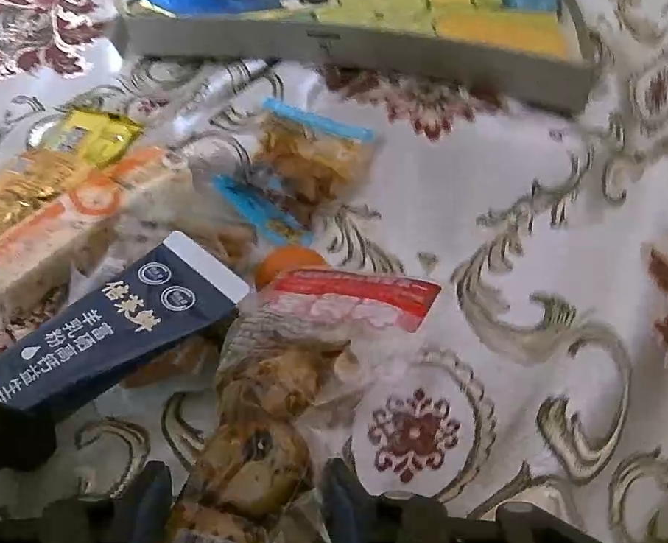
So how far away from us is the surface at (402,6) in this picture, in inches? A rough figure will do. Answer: 19 in
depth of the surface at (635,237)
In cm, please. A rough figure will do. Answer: 26 cm
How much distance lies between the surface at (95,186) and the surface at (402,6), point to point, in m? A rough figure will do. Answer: 0.34 m
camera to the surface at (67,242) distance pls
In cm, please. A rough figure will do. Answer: 25 cm
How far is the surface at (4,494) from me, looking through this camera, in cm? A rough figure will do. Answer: 16 cm
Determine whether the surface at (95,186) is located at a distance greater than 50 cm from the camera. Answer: no
